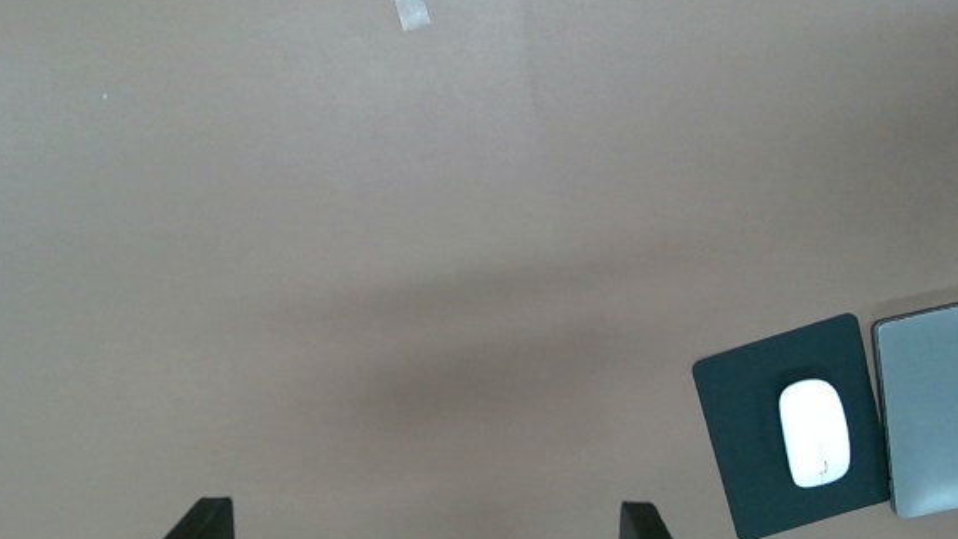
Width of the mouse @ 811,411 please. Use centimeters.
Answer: 5.8cm
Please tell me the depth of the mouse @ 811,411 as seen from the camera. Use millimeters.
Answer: 619mm
